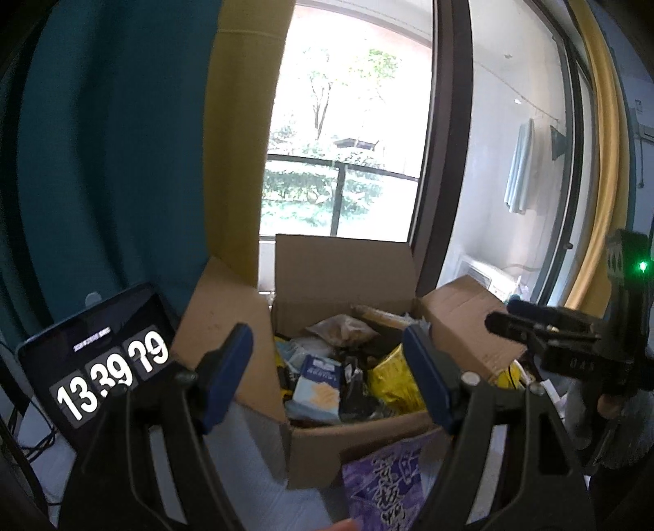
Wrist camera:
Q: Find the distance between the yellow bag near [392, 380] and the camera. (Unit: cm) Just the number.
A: 28.2
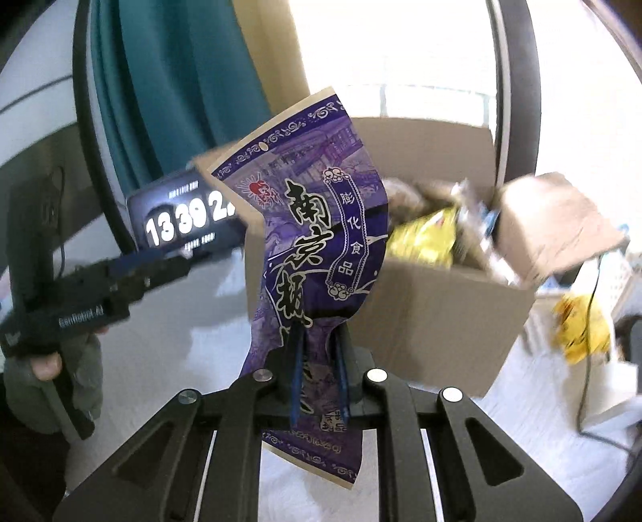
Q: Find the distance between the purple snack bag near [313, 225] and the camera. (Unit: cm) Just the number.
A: 10.7
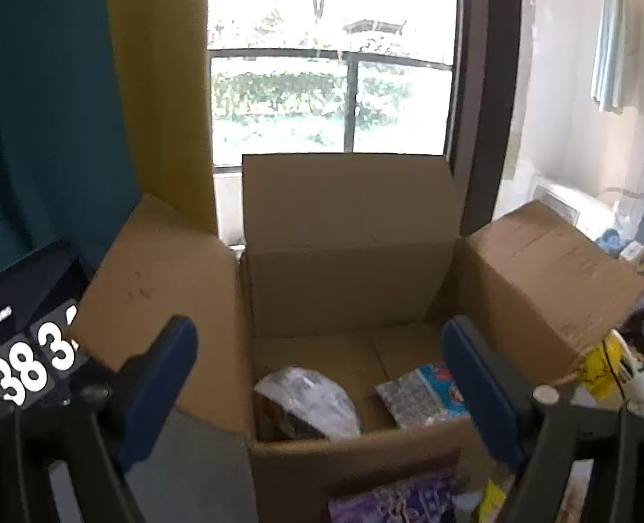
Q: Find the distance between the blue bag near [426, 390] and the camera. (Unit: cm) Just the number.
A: 33.1
